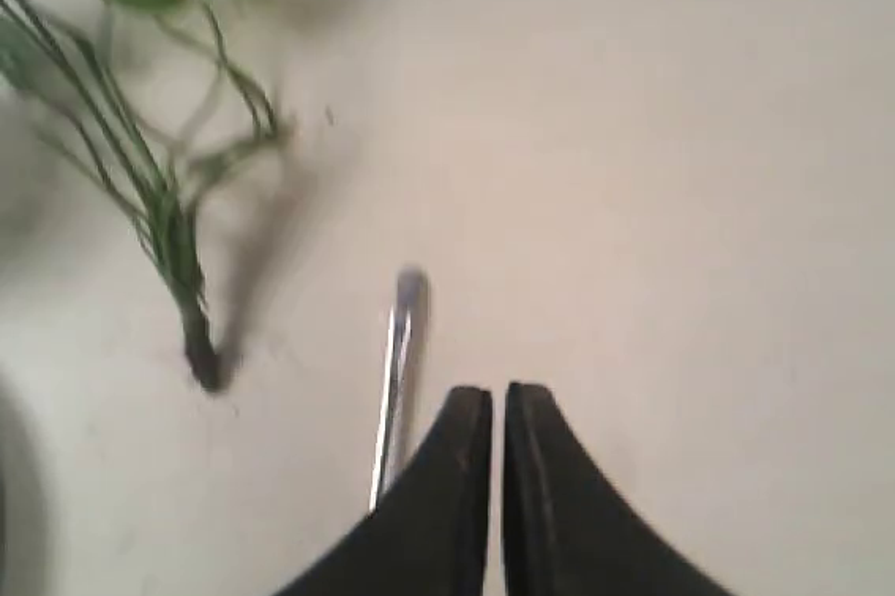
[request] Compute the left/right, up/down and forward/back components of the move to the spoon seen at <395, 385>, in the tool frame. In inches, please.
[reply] 1.8 inches left, 4.4 inches down, 7.8 inches forward.
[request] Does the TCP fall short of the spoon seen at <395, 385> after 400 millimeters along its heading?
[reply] No.
